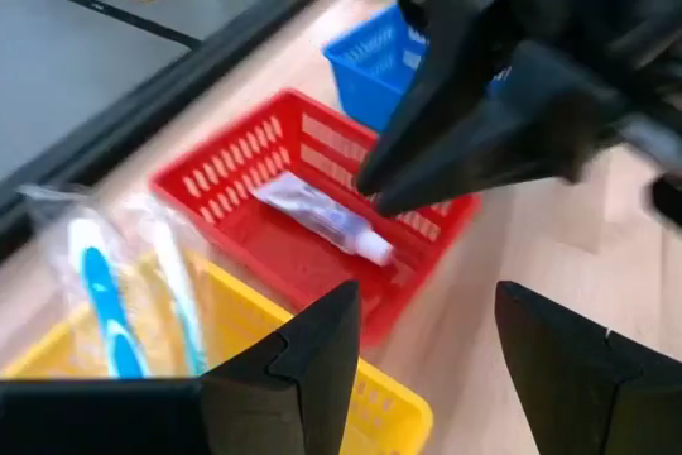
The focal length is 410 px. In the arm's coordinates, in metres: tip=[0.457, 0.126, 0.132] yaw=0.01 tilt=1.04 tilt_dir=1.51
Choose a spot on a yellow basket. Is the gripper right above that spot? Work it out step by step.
Yellow basket: at (177, 360)
Spot straight below the gripper: (396, 397)
Error right in the picture: about -0.094 m
Error up in the picture: about 0.012 m
Picture right, in the arm's axes = (cos(yaw), sin(yaw)) = (cos(0.01), sin(0.01)) = (1.000, 0.010)
Picture up, in the arm's axes = (-sin(yaw), cos(yaw)) = (-0.010, 1.000)
Move = error right * picture right + error up * picture up = -0.094 * (1.000, 0.010) + 0.012 * (-0.010, 1.000) = (-0.094, 0.011) m
New position = tip + move = (0.457, 0.126) + (-0.094, 0.011) = (0.363, 0.137) m
Length of the move = sqrt((-0.094)^2 + 0.011^2) = 0.095 m
Lined up (within 0.02 m)? 0.095 >= 0.02, so no
